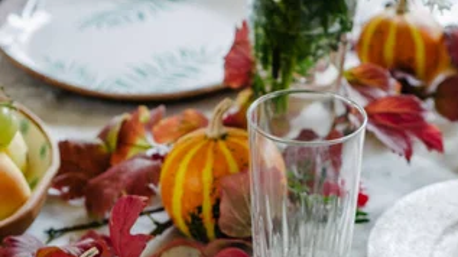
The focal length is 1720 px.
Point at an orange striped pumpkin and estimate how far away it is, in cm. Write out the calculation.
Location: (201, 175)
Opposite edges: (181, 230), (229, 101)
Apparent size = √((229 − 181)² + (230 − 101)²) = 138 px
Physical size ≈ 9.9 cm
Distance = focal length × physical size ÷ apparent size = 1720 × 9.9 ÷ 138 = 123.4 cm
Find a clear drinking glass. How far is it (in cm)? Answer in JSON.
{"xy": [304, 208], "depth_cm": 112.4}
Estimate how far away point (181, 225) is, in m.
1.252
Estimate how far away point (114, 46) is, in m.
1.530
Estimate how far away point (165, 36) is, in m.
1.563
